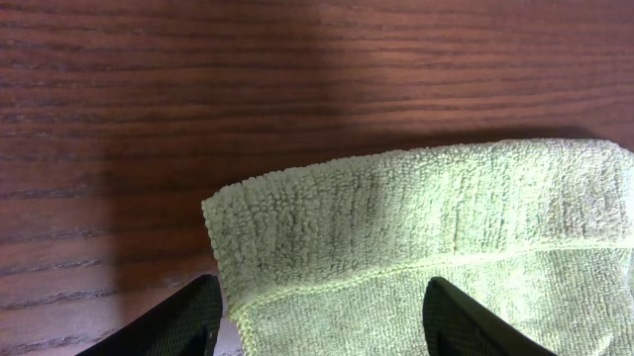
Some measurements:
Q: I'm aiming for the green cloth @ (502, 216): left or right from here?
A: Right
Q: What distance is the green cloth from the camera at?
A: 5.6 inches
